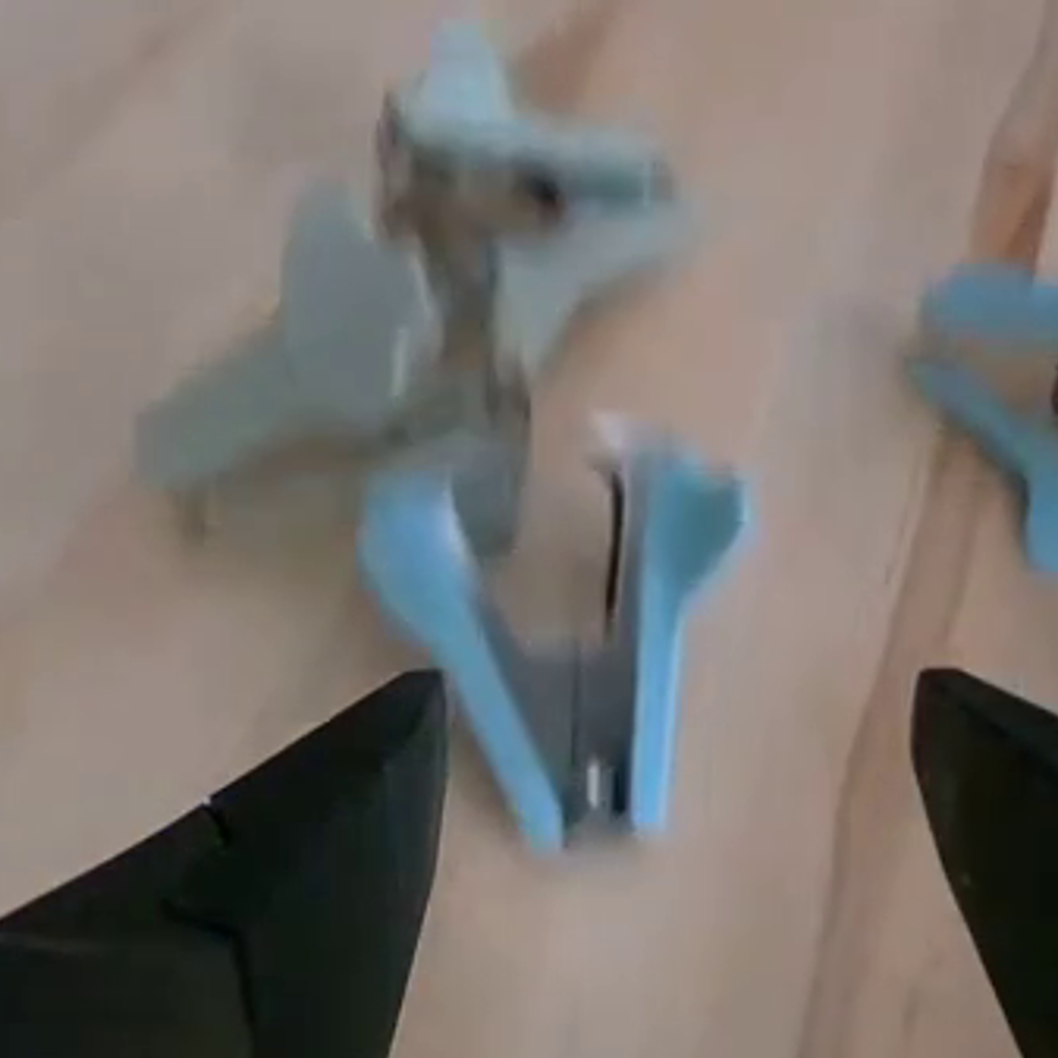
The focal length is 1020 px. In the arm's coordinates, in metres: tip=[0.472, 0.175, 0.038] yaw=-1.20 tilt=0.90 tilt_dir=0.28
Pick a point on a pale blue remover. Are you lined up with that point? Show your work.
Pale blue remover: pixel (582, 660)
Where the gripper would land if lowered straight down: (652, 787)
Gap right in the picture ≈ -0.010 m
Gap up in the picture ≈ 0.016 m
Picture right, in the arm's axes = (cos(yaw), sin(yaw)) = (cos(-1.20), sin(-1.20)) = (0.362, -0.932)
Picture up, in the arm's axes = (-sin(yaw), cos(yaw)) = (0.932, 0.362)
Move = gap right × picture right + gap up × picture up = -0.010 × (0.362, -0.932) + 0.016 × (0.932, 0.362) = (0.011, 0.015) m
Target = tip + move = (0.472, 0.175) + (0.011, 0.015) = (0.483, 0.190) m
Distance to move = √(0.011² + 0.015²) = 0.019 m
Lined up (within 0.02 m)? 0.019 < 0.02, so yes
